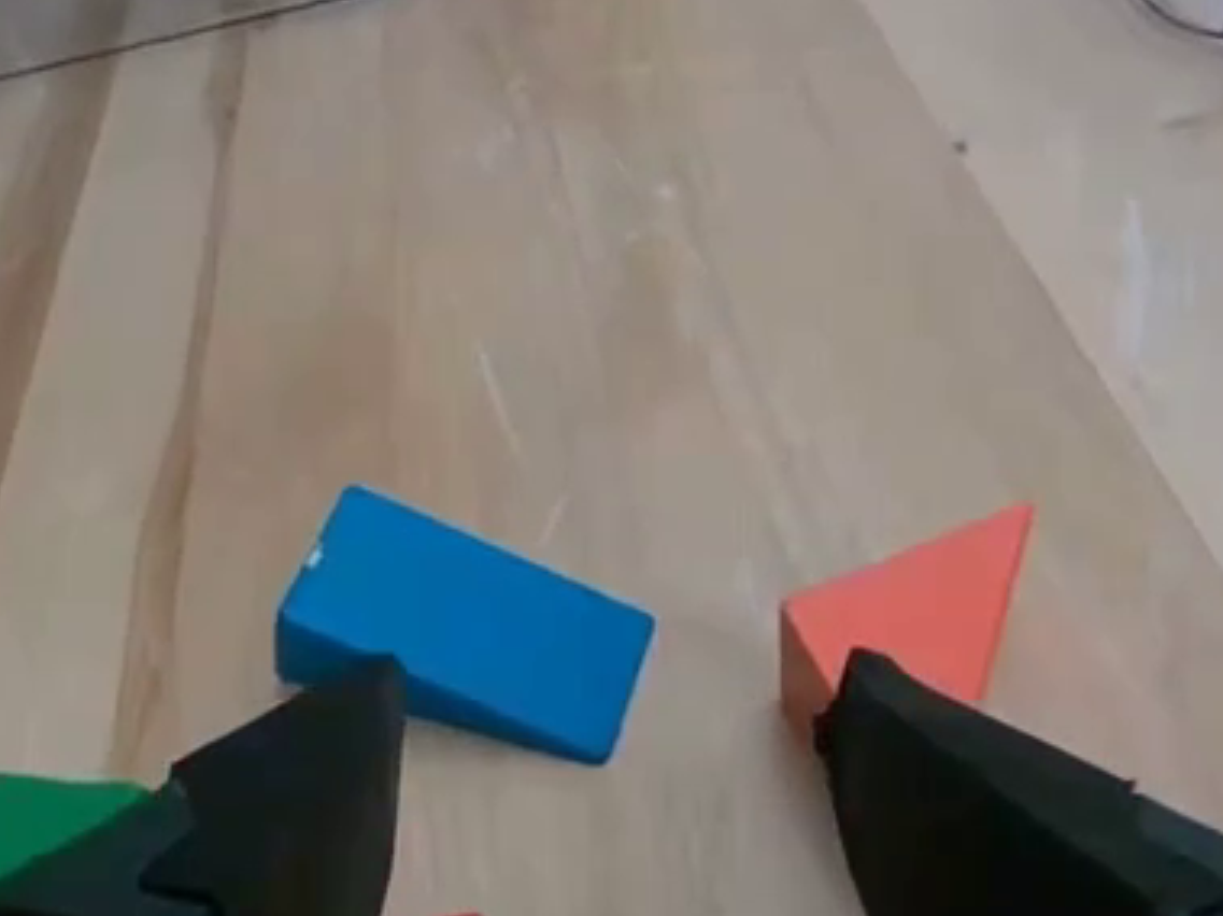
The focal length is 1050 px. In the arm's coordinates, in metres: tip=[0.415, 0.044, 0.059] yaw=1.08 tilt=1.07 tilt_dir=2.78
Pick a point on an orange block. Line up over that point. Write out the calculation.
Orange block: at (911, 611)
Going straight down, the gripper lands at: (695, 899)
Error right in the picture ≈ 0.037 m
Error up in the picture ≈ 0.030 m
Picture right, in the arm's axes = (cos(yaw), sin(yaw)) = (cos(1.08), sin(1.08)) = (0.471, 0.882)
Picture up, in the arm's axes = (-sin(yaw), cos(yaw)) = (-0.882, 0.471)
Move = error right × picture right + error up × picture up = 0.037 × (0.471, 0.882) + 0.030 × (-0.882, 0.471) = (-0.009, 0.047) m
New position = tip + move = (0.415, 0.044) + (-0.009, 0.047) = (0.406, 0.091) m
Length of the move = √((-0.009)² + 0.047²) = 0.048 m
Lined up already (within 0.02 m)? 0.048 ≥ 0.02, so no
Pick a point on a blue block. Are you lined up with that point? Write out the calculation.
Blue block: at (469, 669)
Going straight down, the gripper lands at: (695, 899)
Error right in the picture ≈ -0.032 m
Error up in the picture ≈ 0.035 m
Picture right, in the arm's axes = (cos(yaw), sin(yaw)) = (cos(1.08), sin(1.08)) = (0.471, 0.882)
Picture up, in the arm's axes = (-sin(yaw), cos(yaw)) = (-0.882, 0.471)
Move = error right × picture right + error up × picture up = -0.032 × (0.471, 0.882) + 0.035 × (-0.882, 0.471) = (-0.046, -0.012) m
New position = tip + move = (0.415, 0.044) + (-0.046, -0.012) = (0.369, 0.032) m
Length of the move = √((-0.046)² + (-0.012)²) = 0.048 m
Lined up (within 0.02 m)? 0.048 ≥ 0.02, so no
